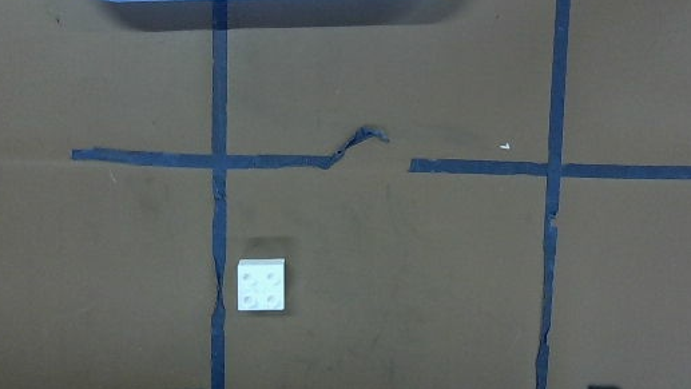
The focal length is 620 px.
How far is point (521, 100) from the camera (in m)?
0.44
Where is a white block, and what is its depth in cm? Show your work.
Pixel: (259, 274)
Edge pixels: (261, 260), (261, 310)
Apparent size = 310 - 260 = 50 px
True size ≈ 3.5 cm
Distance = focal length * true size / apparent size = 620 * 3.5 / 50 = 43.4 cm
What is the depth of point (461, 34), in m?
0.44
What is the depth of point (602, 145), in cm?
44.7
